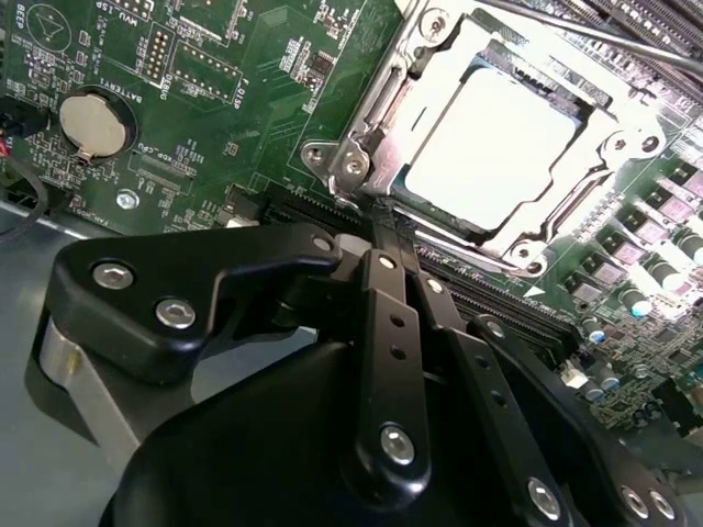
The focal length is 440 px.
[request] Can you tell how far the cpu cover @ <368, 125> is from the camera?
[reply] Approximately 13.3 cm.
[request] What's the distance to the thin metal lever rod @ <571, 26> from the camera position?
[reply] Approximately 12.1 cm.
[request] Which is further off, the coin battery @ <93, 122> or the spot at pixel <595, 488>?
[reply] The coin battery @ <93, 122>.
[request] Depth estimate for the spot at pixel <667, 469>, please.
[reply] Approximately 19.2 cm.
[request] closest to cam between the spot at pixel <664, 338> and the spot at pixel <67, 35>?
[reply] The spot at pixel <67, 35>.
